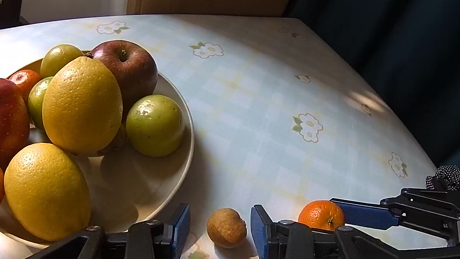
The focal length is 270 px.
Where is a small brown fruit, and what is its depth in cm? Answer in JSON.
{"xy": [226, 228], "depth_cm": 17.4}
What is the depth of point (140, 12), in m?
0.391
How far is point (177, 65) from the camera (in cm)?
30.0
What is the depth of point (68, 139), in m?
0.142
